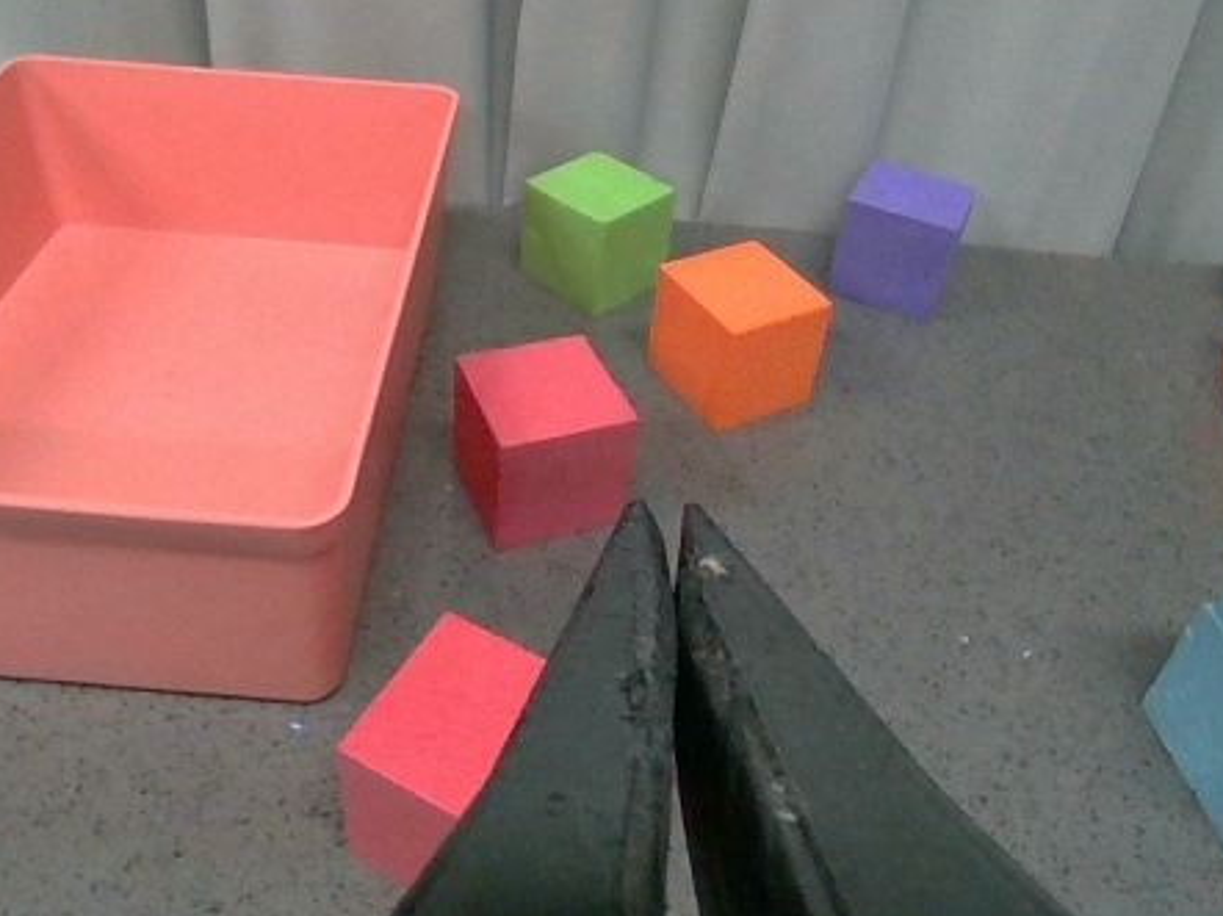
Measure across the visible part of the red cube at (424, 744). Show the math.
Physical size ~ 8.0 cm
Endpoints: (352, 853), (497, 636)
Apparent size = sqrt((497 - 352)**2 + (853 - 636)**2) = 261 px
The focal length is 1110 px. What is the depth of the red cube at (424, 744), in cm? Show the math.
Distance from the camera = focal length * physical size / apparent size = 1110 * 8.0 / 261 = 34.0 cm
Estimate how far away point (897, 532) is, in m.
0.49
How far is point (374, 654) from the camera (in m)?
0.42
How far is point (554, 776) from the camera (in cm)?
6.7
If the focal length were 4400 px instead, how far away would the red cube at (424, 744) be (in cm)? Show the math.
Distance from the camera = focal length * physical size / apparent size = 4400 * 8.0 / 261 = 134.9 cm
